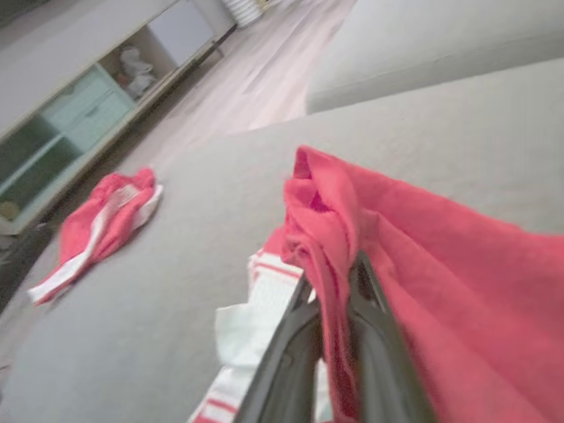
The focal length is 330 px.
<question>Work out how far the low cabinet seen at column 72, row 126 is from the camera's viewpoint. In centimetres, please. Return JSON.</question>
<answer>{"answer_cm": 206.0}</answer>
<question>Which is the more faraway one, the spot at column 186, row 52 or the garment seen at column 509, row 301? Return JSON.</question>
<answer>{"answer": "spot at column 186, row 52"}</answer>
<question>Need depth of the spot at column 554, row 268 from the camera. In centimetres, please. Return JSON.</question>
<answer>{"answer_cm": 12.1}</answer>
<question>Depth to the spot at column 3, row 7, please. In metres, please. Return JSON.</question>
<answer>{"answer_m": 2.066}</answer>
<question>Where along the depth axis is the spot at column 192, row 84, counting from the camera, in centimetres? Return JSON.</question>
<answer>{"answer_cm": 280.4}</answer>
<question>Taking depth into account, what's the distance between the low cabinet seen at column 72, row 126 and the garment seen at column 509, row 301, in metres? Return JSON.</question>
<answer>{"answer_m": 2.364}</answer>
